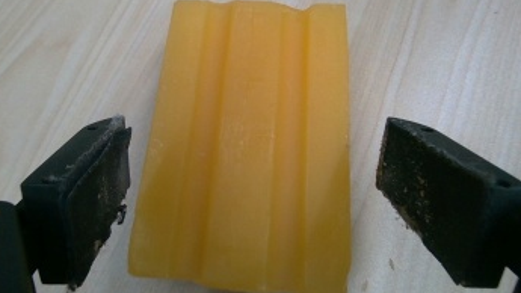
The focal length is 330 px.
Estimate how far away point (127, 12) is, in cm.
17.5
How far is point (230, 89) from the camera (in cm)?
12.0
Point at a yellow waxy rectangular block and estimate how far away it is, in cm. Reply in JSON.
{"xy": [242, 228], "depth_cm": 10.4}
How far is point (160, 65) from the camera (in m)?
0.162
